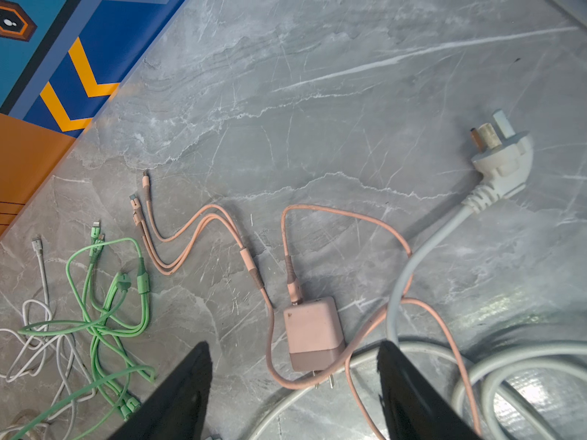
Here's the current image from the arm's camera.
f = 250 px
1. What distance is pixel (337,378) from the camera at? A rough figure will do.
Approximately 21 cm.
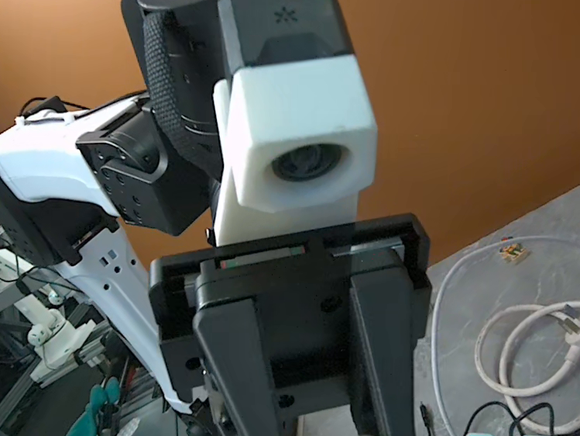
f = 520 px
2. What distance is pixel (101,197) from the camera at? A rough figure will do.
Approximately 34 cm.
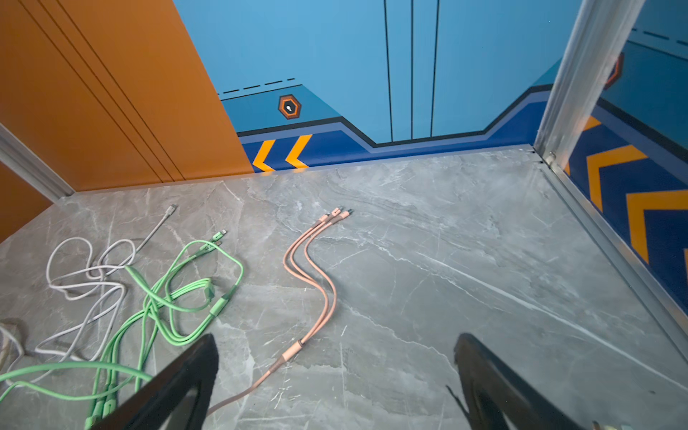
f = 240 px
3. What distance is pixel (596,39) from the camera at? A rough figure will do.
Approximately 32 cm.
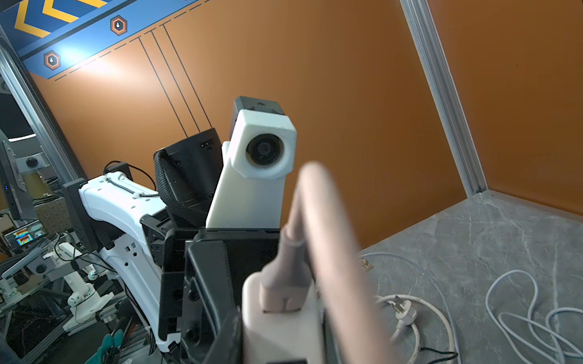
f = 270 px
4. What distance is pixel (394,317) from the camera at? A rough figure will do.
Approximately 51 cm.
